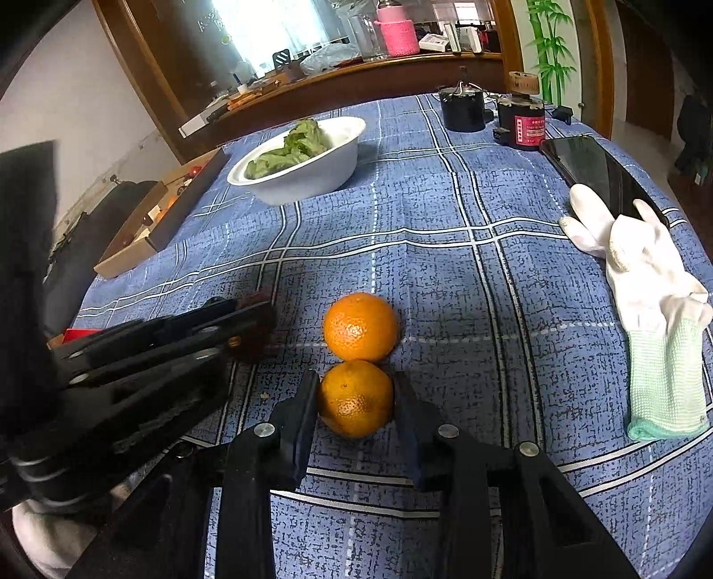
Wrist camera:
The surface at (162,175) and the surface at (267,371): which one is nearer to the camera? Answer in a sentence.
Weighing the surface at (162,175) against the surface at (267,371) for camera distance, the nearer is the surface at (267,371).
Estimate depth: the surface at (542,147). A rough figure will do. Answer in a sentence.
As far as I can tell, the surface at (542,147) is 8 inches from the camera.
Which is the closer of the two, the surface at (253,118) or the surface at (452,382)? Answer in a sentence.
Comparing the surface at (253,118) with the surface at (452,382), the nearer to the camera is the surface at (452,382).
